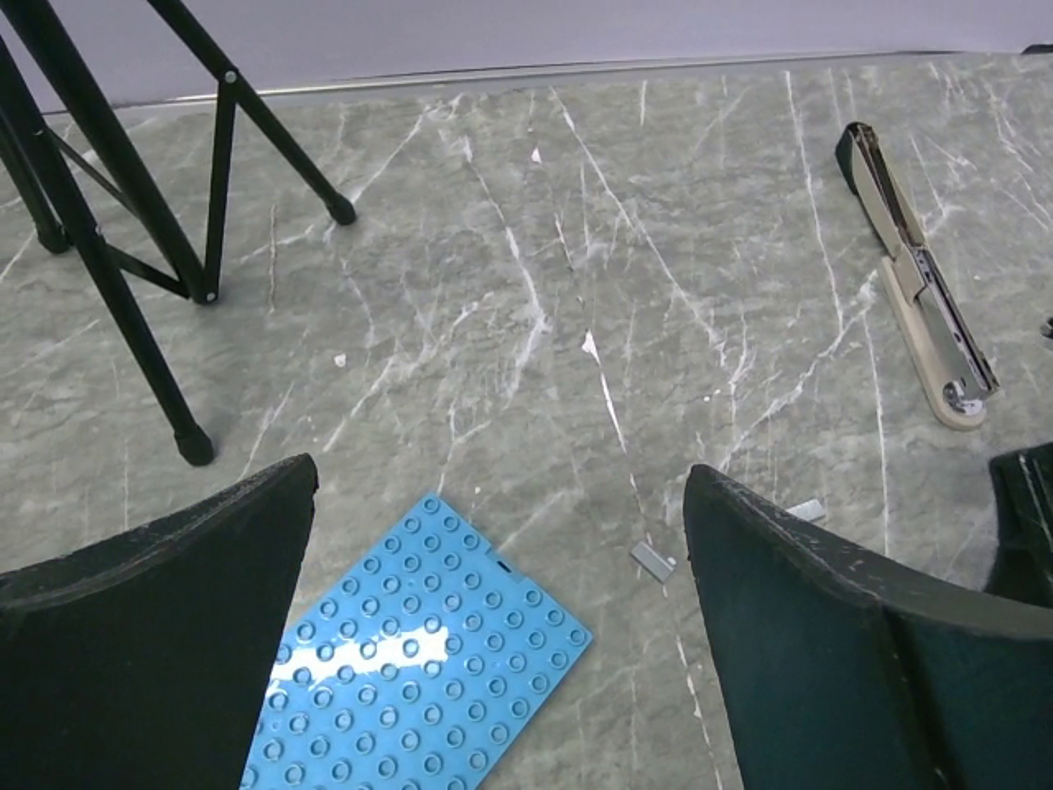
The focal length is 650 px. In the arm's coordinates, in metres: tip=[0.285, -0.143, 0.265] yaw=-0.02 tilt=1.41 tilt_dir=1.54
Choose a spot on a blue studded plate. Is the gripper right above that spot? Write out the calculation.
Blue studded plate: at (412, 675)
Where the gripper would land: (474, 646)
Error right in the image ≈ -0.033 m
Error up in the image ≈ -0.015 m
Image right, in the arm's axes = (cos(yaw), sin(yaw)) = (cos(-0.02), sin(-0.02)) = (1.000, -0.020)
Image up, in the arm's axes = (-sin(yaw), cos(yaw)) = (0.020, 1.000)
Move = error right · image right + error up · image up = -0.033 · (1.000, -0.020) + (-0.015) · (0.020, 1.000) = (-0.033, -0.014) m
Target = tip + move = (0.285, -0.143) + (-0.033, -0.014) = (0.252, -0.157) m
Length of the move = √((-0.033)² + (-0.014)²) = 0.036 m
Lined up (within 0.02 m)? 0.036 ≥ 0.02, so no
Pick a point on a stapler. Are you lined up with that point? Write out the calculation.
Stapler: at (956, 374)
Where the gripper would land: (474, 646)
Error right in the image ≈ 0.336 m
Error up in the image ≈ 0.192 m
Image right, in the arm's axes = (cos(yaw), sin(yaw)) = (cos(-0.02), sin(-0.02)) = (1.000, -0.020)
Image up, in the arm's axes = (-sin(yaw), cos(yaw)) = (0.020, 1.000)
Move = error right · image right + error up · image up = 0.336 · (1.000, -0.020) + 0.192 · (0.020, 1.000) = (0.340, 0.185) m
Target = tip + move = (0.285, -0.143) + (0.340, 0.185) = (0.625, 0.042) m
Length of the move = √(0.340² + 0.185²) = 0.387 m
Lined up (within 0.02 m)? 0.387 ≥ 0.02, so no
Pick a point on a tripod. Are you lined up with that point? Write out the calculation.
Tripod: at (30, 148)
Where the gripper would land: (474, 646)
Error right in the image ≈ -0.200 m
Error up in the image ≈ 0.164 m
Image right, in the arm's axes = (cos(yaw), sin(yaw)) = (cos(-0.02), sin(-0.02)) = (1.000, -0.020)
Image up, in the arm's axes = (-sin(yaw), cos(yaw)) = (0.020, 1.000)
Move = error right · image right + error up · image up = -0.200 · (1.000, -0.020) + 0.164 · (0.020, 1.000) = (-0.197, 0.168) m
Target = tip + move = (0.285, -0.143) + (-0.197, 0.168) = (0.088, 0.025) m
Length of the move = √((-0.197)² + 0.168²) = 0.259 m
Lined up (within 0.02 m)? 0.259 ≥ 0.02, so no
